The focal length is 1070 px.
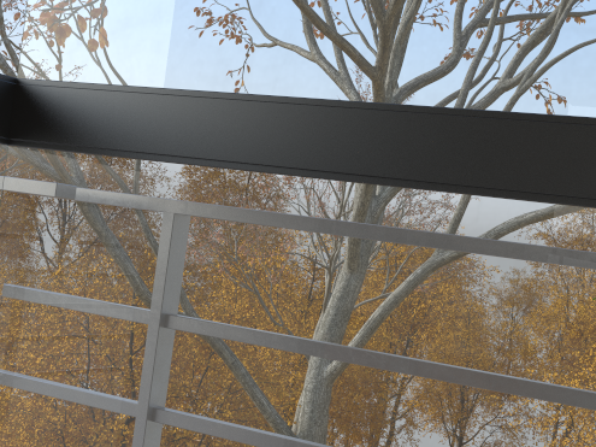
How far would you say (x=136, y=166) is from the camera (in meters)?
14.0

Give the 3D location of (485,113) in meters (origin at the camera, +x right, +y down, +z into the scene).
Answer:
(0.21, -0.12, 1.17)

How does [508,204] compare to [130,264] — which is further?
[130,264]

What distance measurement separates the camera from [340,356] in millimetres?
5848

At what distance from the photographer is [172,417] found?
19.9 feet

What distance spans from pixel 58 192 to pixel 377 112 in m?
5.44

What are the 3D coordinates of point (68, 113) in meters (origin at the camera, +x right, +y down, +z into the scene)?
(-0.31, -0.15, 1.44)

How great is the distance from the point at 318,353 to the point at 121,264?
8.22m

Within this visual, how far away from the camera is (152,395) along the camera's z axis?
20.0 ft

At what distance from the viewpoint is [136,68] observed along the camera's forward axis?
404 cm

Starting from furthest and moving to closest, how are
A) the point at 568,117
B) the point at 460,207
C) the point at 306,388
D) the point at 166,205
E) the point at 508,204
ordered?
the point at 306,388 > the point at 460,207 > the point at 166,205 > the point at 508,204 > the point at 568,117

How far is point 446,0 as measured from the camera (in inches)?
140

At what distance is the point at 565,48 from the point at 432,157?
7.60 ft

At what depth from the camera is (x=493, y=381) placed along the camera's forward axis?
17.7 ft

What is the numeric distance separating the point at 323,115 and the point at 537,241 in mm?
2015

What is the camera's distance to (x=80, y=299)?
6.35 meters

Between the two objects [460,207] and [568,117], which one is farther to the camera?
[460,207]

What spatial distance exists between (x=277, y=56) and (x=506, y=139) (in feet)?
8.97

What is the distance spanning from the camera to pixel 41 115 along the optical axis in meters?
1.47

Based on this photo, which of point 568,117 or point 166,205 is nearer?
point 568,117

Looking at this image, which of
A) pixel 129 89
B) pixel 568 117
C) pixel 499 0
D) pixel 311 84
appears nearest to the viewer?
pixel 568 117

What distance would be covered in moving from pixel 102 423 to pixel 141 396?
105ft

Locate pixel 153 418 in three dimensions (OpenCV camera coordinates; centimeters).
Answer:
(-83, 113, 615)
